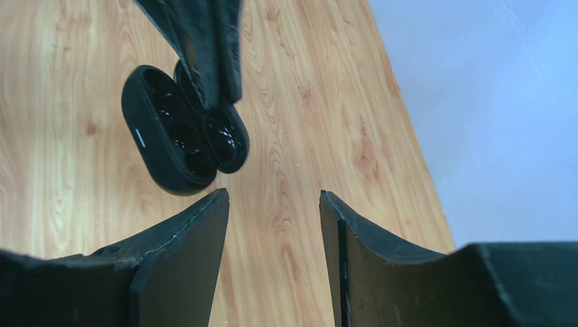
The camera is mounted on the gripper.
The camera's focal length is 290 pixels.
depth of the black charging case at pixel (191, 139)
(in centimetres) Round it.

14 cm

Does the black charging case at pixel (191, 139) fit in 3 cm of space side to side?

No

